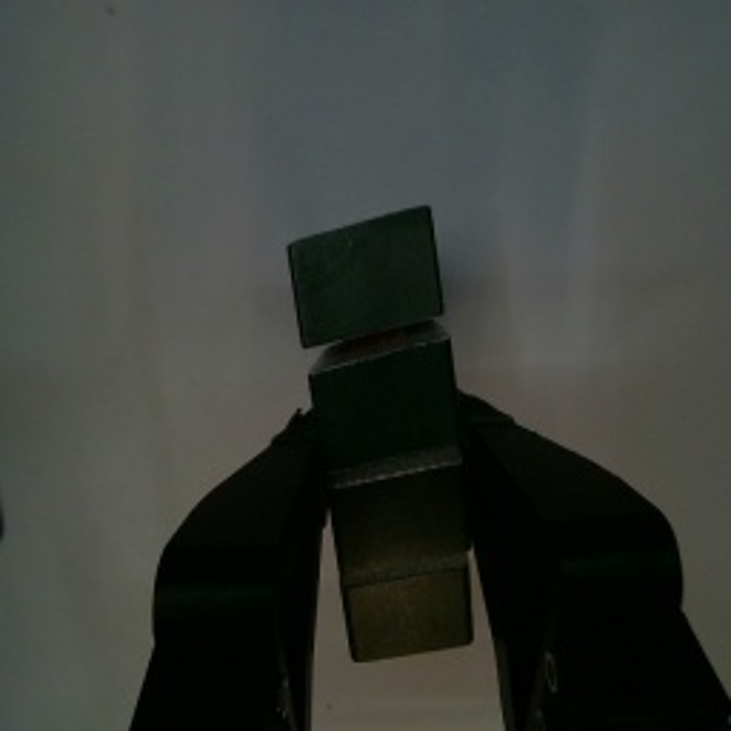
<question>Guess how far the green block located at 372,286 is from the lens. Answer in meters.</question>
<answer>0.095 meters</answer>
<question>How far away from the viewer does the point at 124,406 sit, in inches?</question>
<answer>7.4 inches</answer>
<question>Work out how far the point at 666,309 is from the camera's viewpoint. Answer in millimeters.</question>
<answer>168 millimeters</answer>
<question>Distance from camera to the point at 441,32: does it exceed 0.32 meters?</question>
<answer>No</answer>
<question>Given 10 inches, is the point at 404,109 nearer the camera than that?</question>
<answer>Yes</answer>
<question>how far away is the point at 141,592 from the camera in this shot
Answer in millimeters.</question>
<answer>204 millimeters</answer>
